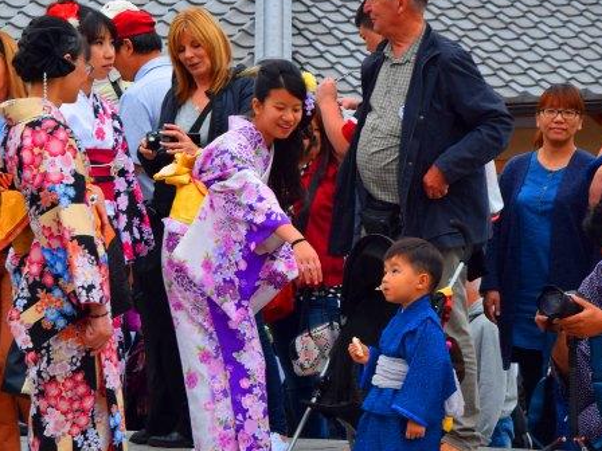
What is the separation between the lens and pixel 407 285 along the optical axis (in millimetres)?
12639

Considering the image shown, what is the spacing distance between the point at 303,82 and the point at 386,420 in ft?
7.92

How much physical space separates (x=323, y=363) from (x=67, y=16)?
2120mm

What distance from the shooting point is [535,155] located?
18638 millimetres

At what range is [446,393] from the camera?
1252 cm

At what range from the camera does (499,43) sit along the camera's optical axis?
2781cm

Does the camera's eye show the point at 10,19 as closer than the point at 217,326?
No

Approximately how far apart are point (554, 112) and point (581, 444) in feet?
12.3

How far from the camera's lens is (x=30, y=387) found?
11.8 meters

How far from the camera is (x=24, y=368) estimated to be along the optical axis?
578 inches

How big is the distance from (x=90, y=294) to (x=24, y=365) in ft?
10.9

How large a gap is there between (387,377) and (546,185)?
5.82 metres

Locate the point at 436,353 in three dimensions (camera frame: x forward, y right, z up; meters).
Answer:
(12.48, 0.46, -0.44)

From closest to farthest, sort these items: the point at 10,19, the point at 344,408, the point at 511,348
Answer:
the point at 344,408 → the point at 511,348 → the point at 10,19

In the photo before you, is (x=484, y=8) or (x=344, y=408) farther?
(x=484, y=8)

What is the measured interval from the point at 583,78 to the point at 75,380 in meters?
16.1

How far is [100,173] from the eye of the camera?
14.9 m

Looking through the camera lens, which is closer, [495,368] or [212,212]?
[212,212]

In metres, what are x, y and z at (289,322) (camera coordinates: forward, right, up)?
(18.54, -0.06, -0.50)

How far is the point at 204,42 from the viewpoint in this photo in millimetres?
16307

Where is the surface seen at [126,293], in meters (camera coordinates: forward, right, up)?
(12.37, -0.59, -0.23)

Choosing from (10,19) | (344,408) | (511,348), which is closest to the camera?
(344,408)

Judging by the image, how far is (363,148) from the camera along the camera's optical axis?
1560 centimetres
